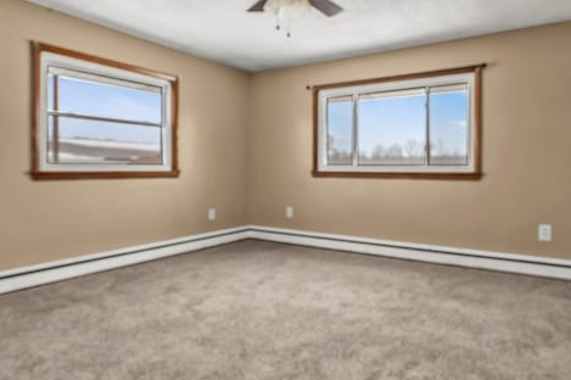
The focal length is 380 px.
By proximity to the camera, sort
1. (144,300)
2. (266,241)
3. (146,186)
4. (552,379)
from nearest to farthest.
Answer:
1. (552,379)
2. (144,300)
3. (146,186)
4. (266,241)

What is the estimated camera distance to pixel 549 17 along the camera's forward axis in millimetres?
3109

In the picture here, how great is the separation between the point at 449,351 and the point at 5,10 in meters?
3.95

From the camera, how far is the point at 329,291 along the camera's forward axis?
2.99 meters

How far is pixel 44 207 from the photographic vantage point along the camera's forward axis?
344cm

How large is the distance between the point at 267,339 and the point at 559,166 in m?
2.96

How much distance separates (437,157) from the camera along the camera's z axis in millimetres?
3962

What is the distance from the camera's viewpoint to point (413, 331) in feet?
7.18

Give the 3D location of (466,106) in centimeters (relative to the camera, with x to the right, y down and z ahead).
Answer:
(187, -86, 377)

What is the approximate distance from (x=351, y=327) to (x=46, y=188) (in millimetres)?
2804

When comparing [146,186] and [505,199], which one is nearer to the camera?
[505,199]

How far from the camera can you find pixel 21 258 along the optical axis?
329 centimetres

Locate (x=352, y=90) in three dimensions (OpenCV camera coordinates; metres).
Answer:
(0.82, -1.20, 4.55)

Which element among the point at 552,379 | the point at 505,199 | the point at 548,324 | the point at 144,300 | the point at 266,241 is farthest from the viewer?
the point at 266,241

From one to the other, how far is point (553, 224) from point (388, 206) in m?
1.60

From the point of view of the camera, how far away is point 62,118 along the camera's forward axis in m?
3.63

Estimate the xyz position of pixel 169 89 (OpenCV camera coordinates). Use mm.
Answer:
(-1269, -1119, 4410)

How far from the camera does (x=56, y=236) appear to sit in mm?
3509

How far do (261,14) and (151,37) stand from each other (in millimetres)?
1344

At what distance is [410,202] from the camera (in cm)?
408

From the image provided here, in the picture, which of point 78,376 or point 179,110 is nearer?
point 78,376

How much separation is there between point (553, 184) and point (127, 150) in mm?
4147
